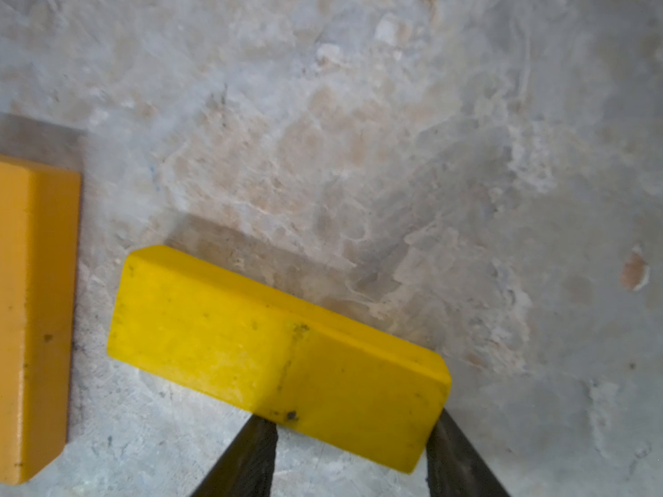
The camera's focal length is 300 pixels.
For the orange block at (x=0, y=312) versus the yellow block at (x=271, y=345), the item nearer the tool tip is the yellow block.
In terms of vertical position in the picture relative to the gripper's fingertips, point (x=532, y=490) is further down.
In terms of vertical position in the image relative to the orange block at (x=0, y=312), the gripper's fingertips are further down.
